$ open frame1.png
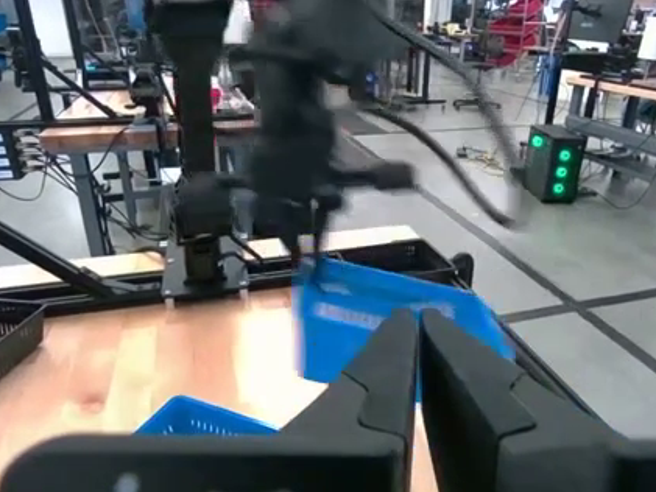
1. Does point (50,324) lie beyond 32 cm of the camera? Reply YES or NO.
YES
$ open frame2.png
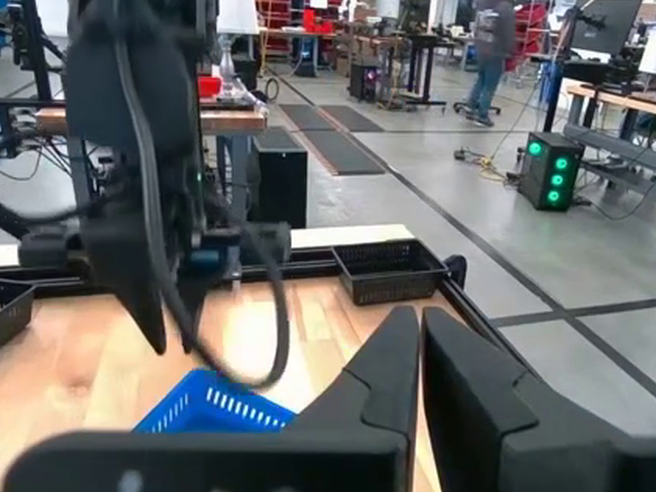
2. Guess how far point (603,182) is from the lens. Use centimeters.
I'd say 401.9 cm.
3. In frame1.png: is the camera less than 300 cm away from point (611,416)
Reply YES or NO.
YES
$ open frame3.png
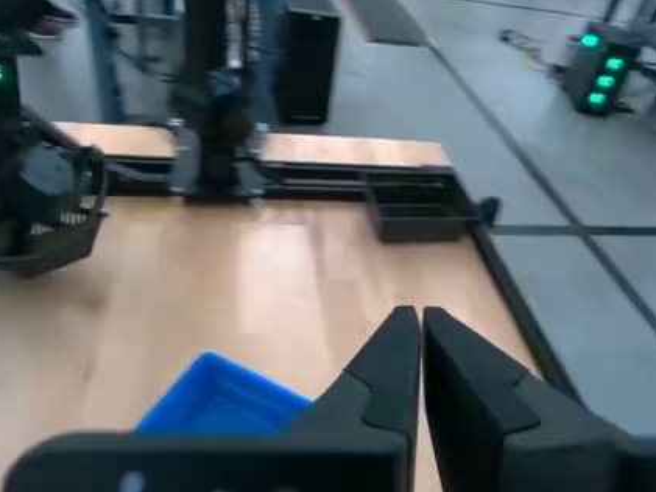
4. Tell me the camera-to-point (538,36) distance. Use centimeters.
Close to 447.8 cm.
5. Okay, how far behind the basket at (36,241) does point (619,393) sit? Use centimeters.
110.4 cm.
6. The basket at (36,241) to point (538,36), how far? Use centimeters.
Looks like 493.8 cm.
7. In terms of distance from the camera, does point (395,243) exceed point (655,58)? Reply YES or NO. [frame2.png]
NO
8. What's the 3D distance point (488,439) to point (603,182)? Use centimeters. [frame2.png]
I'd say 460.2 cm.
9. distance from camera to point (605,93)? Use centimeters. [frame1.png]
Depth: 352.5 cm.
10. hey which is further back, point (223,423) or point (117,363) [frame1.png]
The more distant is point (117,363).
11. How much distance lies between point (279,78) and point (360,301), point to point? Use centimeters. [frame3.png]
205.0 cm or so.
